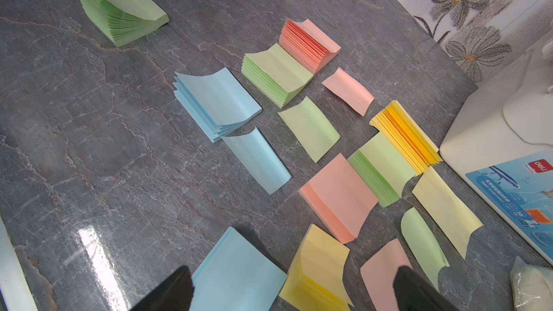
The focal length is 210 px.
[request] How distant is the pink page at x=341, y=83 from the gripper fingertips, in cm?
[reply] 31.5cm
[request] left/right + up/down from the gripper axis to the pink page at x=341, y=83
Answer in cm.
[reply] 7.8cm to the right and 4.0cm up
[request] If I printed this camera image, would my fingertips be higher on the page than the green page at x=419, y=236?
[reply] No
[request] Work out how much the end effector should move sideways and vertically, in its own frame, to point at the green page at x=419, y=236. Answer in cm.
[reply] 16.7cm to the right and 12.1cm down
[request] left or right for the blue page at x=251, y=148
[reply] Left
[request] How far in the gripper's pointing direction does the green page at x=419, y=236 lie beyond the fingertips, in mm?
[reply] 144mm
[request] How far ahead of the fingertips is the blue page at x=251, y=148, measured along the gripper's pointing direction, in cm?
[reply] 18.4cm
